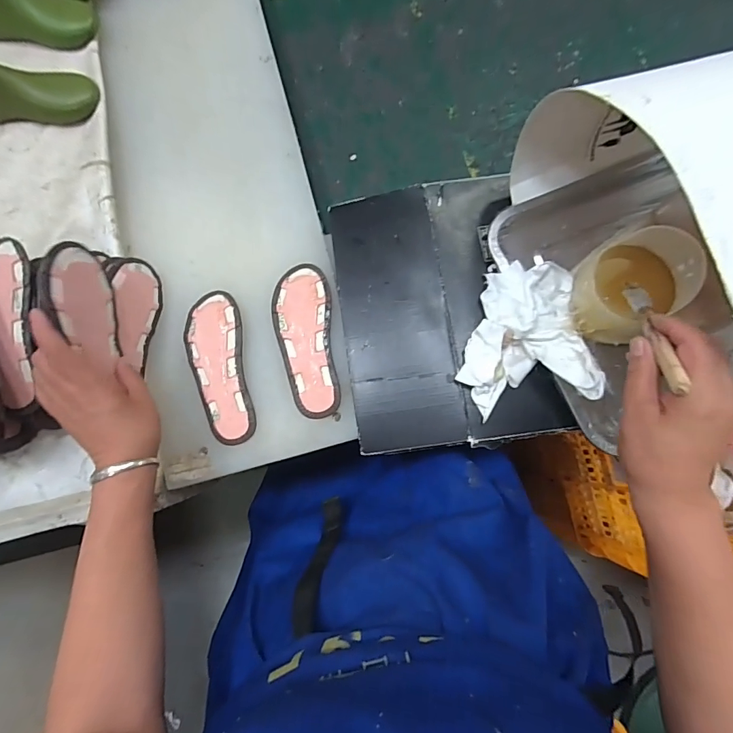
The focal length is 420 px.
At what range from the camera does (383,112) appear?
1.992 feet

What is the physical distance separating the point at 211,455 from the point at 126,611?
175 mm

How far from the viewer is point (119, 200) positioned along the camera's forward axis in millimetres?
523

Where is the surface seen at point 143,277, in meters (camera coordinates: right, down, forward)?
(-0.259, -0.103, 0.485)

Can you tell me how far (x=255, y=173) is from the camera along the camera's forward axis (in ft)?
1.765

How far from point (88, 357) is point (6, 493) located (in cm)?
23.2

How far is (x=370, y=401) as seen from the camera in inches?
18.65

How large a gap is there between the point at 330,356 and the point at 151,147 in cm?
35.8

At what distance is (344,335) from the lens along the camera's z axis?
0.487 meters

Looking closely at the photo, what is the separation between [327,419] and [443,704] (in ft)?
0.948

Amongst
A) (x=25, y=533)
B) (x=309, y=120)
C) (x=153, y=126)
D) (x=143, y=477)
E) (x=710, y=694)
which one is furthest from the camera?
(x=309, y=120)

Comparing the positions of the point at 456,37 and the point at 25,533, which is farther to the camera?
the point at 456,37

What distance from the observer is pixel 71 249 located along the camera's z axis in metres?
0.385

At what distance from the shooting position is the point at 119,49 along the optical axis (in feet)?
1.904

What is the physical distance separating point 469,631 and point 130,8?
85.9cm

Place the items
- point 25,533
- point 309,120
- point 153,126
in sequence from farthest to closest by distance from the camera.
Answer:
point 309,120 > point 153,126 > point 25,533

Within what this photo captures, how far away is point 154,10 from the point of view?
597 mm

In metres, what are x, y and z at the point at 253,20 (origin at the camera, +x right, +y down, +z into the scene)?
(-0.156, -0.475, 0.598)

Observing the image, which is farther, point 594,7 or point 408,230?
point 594,7

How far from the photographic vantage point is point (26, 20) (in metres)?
0.547

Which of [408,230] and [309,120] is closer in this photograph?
[408,230]

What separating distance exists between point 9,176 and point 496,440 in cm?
68.8

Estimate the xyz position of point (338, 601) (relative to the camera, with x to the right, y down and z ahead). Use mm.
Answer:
(-25, 206, 363)
